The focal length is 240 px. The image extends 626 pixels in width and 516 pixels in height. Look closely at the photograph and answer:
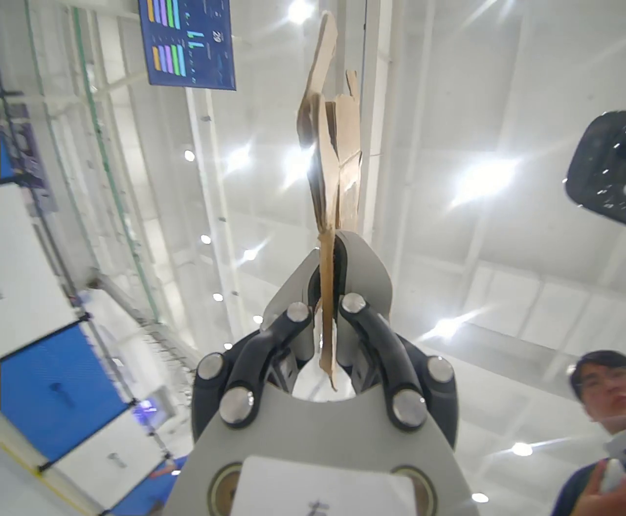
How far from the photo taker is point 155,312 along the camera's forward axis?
18.583 feet

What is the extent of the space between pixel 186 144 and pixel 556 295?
23.113 feet

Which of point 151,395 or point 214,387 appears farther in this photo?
point 151,395

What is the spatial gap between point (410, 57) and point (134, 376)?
8.49 m

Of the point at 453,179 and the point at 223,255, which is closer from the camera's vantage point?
the point at 453,179

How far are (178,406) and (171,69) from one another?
7.02 metres

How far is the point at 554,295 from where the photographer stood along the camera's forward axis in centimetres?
357.8

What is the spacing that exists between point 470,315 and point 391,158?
3.27m

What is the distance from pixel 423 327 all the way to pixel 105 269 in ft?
26.16

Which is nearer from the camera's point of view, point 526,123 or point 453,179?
point 526,123

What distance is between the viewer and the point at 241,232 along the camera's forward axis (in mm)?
4925

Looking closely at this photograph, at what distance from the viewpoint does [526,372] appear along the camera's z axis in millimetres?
3781

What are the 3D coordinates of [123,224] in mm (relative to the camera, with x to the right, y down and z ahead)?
(-4457, -537, 5039)

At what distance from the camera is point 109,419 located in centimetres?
256.7

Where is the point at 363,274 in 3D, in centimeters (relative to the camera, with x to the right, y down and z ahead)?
(1.9, 1.1, 10.0)

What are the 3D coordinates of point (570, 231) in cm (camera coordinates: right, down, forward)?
(361.6, -23.6, 322.0)

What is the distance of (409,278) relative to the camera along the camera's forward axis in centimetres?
479.6

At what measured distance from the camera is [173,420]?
17.659 feet

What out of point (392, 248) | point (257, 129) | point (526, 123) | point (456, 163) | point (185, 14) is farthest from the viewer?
point (392, 248)

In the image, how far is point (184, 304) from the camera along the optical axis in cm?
612.6

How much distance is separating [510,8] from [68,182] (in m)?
8.61

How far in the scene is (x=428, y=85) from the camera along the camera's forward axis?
3484mm

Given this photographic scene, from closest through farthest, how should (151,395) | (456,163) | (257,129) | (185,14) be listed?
1. (185,14)
2. (456,163)
3. (257,129)
4. (151,395)
